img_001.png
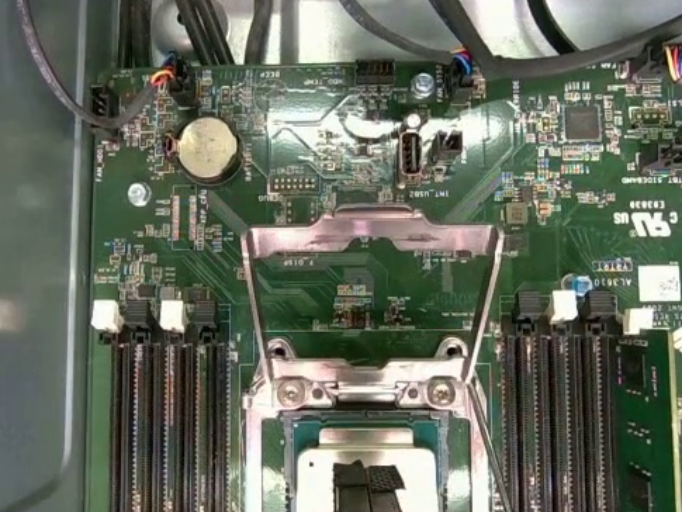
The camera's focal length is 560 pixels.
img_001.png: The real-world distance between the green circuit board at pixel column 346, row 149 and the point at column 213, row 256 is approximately 5.6 cm.
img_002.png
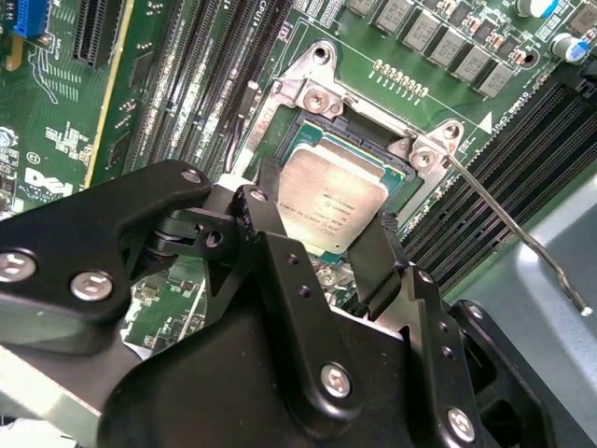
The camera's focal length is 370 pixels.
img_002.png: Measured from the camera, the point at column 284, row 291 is 7.6 cm away.
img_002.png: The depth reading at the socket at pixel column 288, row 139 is 13.8 cm.
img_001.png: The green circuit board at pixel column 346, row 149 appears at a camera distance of 18.5 cm.
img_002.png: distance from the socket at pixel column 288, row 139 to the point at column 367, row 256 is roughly 5.4 cm
